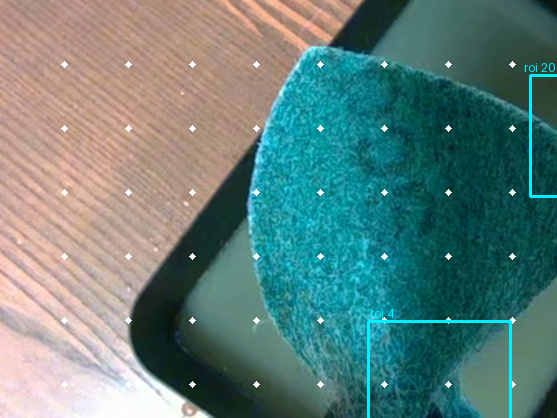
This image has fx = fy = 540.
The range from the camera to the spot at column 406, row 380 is three inches.
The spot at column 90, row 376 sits eleven inches from the camera.
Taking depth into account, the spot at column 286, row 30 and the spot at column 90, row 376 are eight inches apart.
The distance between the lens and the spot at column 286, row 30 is eleven inches.
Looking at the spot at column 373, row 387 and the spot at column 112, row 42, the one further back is the spot at column 112, row 42.
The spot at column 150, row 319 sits ten inches from the camera.
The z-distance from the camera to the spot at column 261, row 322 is ten inches.
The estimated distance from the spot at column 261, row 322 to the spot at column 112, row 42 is six inches.
